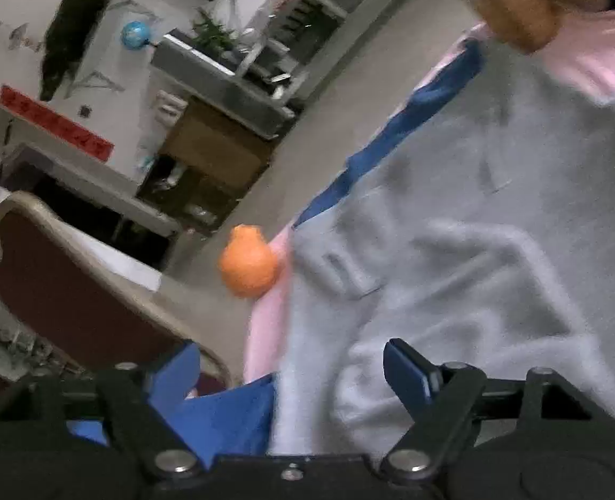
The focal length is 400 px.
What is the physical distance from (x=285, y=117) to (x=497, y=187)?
2217 mm

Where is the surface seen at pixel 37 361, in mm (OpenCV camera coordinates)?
(-3327, 1385, 3970)

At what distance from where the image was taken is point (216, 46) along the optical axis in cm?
215.8

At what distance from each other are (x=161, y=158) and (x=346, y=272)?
2.296 meters

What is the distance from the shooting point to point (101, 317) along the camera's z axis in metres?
0.658

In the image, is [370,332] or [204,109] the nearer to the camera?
[370,332]

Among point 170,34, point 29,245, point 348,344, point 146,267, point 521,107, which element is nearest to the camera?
point 521,107

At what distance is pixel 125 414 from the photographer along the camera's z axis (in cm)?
6.6

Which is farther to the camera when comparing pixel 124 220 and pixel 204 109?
pixel 124 220

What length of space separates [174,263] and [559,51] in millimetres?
3493

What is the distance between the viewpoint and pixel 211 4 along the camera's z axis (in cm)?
204.4

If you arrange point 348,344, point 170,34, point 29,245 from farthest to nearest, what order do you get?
point 170,34
point 29,245
point 348,344

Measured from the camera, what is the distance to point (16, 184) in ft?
10.249

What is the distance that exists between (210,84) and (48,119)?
141.7 centimetres

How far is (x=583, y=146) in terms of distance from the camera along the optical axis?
266 millimetres

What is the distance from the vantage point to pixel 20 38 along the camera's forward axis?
1984 millimetres

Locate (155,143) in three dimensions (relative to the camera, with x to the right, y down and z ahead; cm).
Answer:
(-108.3, -76.6, 263.1)

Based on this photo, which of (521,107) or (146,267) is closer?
(521,107)

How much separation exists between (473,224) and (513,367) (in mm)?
145

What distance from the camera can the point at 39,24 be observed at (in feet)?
6.404

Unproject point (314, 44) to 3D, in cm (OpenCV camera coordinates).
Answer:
(4.9, -121.6, 213.8)

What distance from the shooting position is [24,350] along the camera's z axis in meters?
4.029

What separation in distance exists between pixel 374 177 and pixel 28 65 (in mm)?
2940
